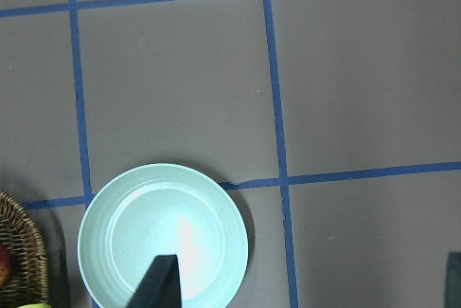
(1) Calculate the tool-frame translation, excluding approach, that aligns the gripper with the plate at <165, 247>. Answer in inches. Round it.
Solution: 6 inches left, 6 inches down
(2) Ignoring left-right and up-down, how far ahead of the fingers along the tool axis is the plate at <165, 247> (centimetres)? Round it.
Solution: about 34 centimetres
